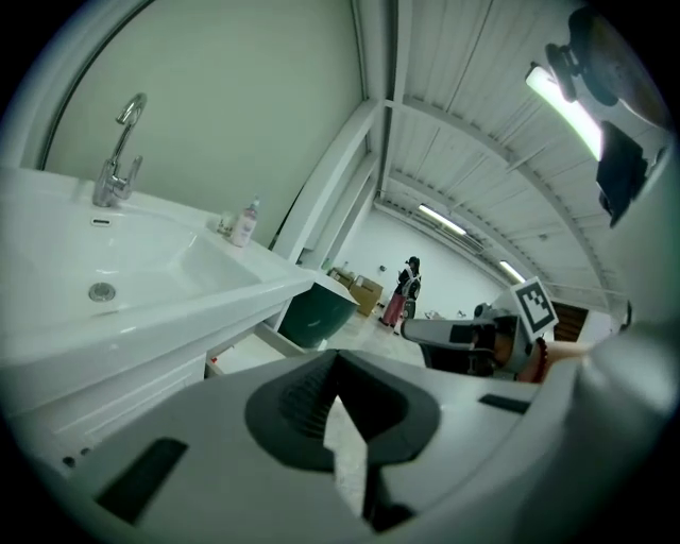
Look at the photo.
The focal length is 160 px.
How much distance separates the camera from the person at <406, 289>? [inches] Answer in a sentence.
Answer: The camera is separated from the person at <406, 289> by 103.1 inches.
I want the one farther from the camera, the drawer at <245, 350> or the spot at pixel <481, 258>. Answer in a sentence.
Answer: Of the drawer at <245, 350> and the spot at pixel <481, 258>, the more remote from the camera is the spot at pixel <481, 258>.
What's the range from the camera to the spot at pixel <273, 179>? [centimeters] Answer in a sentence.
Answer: From the lens, the spot at pixel <273, 179> is about 97.7 centimeters away.
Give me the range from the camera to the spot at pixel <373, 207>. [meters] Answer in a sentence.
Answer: From the viewpoint of this photo, the spot at pixel <373, 207> is 3.796 meters away.
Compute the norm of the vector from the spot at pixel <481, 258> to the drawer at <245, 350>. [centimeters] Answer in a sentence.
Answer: Taking depth into account, the spot at pixel <481, 258> and the drawer at <245, 350> are 492.8 centimeters apart.
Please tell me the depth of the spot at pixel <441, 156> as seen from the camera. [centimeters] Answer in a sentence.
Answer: The estimated depth of the spot at pixel <441, 156> from the camera is 179.8 centimeters.
